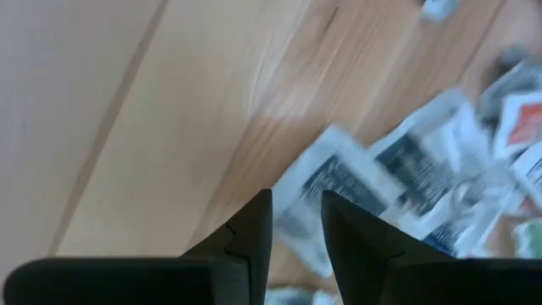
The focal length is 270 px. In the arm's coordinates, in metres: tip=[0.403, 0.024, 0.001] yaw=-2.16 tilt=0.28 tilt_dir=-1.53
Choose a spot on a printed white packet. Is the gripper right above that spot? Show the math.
Printed white packet: pixel (326, 173)
Where the gripper would land: (291, 192)
Error right in the image ~ 0.016 m
Error up in the image ~ 0.008 m
Image right, in the arm's axes = (cos(yaw), sin(yaw)) = (cos(-2.16), sin(-2.16)) = (-0.556, -0.831)
Image up, in the arm's axes = (-sin(yaw), cos(yaw)) = (0.831, -0.556)
Move = error right * image right + error up * image up = 0.016 * (-0.556, -0.831) + 0.008 * (0.831, -0.556) = (-0.002, -0.018) m
New position = tip + move = (0.403, 0.024) + (-0.002, -0.018) = (0.401, 0.006) m
Distance to move = sqrt((-0.002)**2 + (-0.018)**2) = 0.018 m
Lined up (within 0.02 m)? 0.018 < 0.02, so yes
